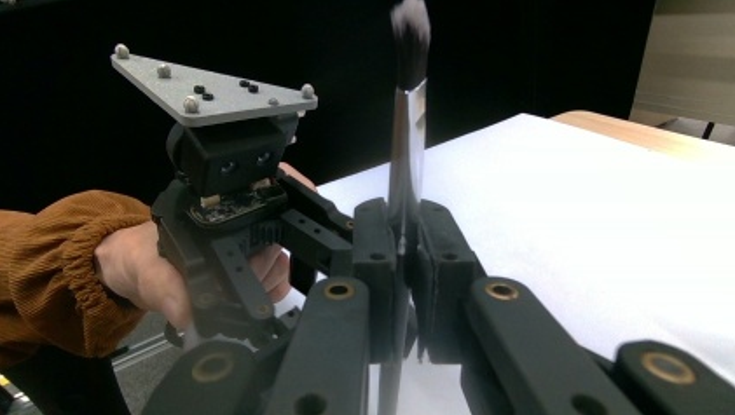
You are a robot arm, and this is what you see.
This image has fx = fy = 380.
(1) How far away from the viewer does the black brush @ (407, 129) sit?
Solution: 8.6cm
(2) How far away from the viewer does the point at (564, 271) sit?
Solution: 29.0cm
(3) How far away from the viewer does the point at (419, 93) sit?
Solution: 8.4cm
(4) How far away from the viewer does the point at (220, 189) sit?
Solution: 18.2cm
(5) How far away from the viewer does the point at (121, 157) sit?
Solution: 62.9cm
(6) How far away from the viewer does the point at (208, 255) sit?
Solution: 16.6cm
